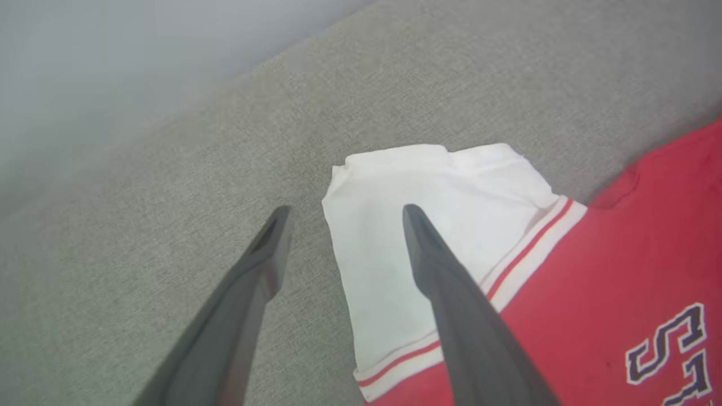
is the surface at (145, 362) further away than 3 in from cam
Yes or no?

yes

Depth check: which is nearer the camera, the surface at (330, 378) or the surface at (223, 133)?

The surface at (330, 378) is nearer.

I'd like to know which is nearer the camera: the surface at (107, 391) or the surface at (601, 142).

The surface at (107, 391).

What distance separates the surface at (269, 241) from the surface at (330, 378)?

Approximately 4.6 in.

Say which is nearer to the lens: the surface at (269, 241) or the surface at (227, 393).

The surface at (227, 393) is closest.

